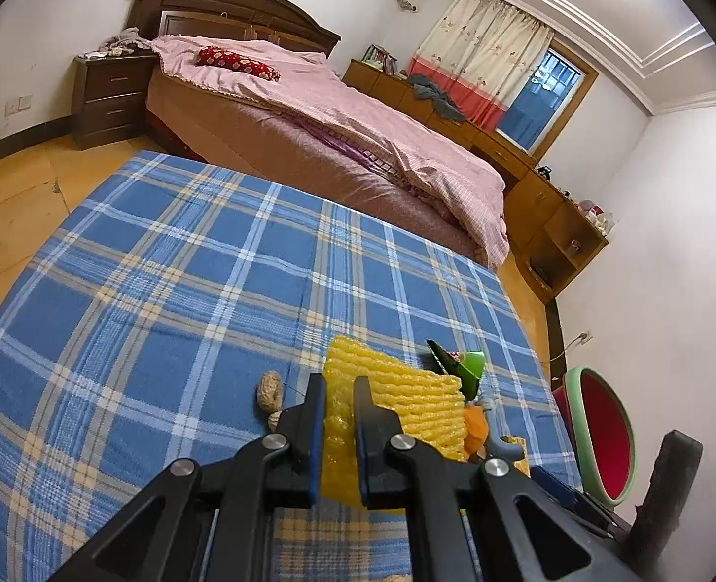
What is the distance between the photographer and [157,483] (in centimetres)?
4.9

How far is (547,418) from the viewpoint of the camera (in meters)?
0.279

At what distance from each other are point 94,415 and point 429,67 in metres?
3.839

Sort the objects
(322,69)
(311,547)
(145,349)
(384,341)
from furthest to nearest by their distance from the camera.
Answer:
(322,69) > (384,341) > (145,349) > (311,547)

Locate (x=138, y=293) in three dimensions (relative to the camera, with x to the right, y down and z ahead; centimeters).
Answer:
(-14.9, 0.0, 16.7)

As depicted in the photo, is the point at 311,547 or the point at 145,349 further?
the point at 145,349

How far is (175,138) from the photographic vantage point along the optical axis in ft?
3.703

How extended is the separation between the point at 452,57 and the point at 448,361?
3.708 metres

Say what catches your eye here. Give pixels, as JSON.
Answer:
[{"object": "yellow foam fruit net", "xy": [411, 404]}]

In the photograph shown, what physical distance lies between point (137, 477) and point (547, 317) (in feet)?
8.439

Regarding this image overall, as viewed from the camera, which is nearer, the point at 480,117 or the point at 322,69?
the point at 322,69

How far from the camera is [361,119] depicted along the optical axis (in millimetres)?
1167

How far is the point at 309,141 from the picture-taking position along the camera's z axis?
888 millimetres

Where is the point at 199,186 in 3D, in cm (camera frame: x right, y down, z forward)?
(-16.6, -11.3, 27.7)

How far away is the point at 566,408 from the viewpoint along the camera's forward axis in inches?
11.97

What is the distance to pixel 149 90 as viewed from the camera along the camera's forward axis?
3.412 ft

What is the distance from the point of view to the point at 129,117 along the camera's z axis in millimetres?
1082

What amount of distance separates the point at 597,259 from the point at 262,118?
241.9 centimetres
